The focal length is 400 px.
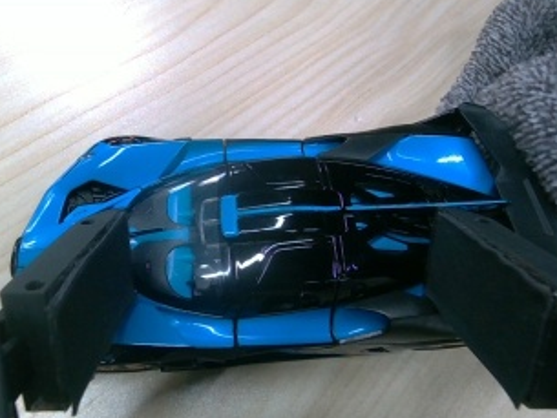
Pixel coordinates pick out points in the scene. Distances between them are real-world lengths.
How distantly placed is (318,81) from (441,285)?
0.364ft

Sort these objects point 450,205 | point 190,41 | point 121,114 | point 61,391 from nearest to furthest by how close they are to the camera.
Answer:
1. point 61,391
2. point 450,205
3. point 121,114
4. point 190,41

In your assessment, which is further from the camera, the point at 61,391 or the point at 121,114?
the point at 121,114

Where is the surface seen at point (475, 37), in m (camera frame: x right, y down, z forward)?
(0.094, -0.082, 0.197)

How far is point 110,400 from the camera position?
0.346ft

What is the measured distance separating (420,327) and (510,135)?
63mm

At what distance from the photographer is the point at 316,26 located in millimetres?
188

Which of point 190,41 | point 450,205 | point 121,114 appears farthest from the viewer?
point 190,41

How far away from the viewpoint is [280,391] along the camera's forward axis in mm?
113

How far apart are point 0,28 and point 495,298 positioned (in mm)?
211

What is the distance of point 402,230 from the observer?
107 mm

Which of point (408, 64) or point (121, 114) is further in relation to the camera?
point (408, 64)

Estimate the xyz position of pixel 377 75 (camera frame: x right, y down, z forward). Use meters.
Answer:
(0.042, -0.058, 0.177)

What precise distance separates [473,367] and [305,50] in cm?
13.9

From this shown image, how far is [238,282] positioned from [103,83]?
0.113 metres

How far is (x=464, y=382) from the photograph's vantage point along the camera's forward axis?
0.121 meters

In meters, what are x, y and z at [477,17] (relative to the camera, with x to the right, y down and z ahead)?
(0.098, -0.095, 0.205)

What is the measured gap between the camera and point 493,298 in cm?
7.3

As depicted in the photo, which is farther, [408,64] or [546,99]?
[408,64]

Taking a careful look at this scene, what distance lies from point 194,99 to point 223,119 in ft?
0.052

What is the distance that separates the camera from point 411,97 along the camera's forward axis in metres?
0.173

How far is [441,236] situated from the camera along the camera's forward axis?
0.286 ft

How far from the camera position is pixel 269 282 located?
94 millimetres
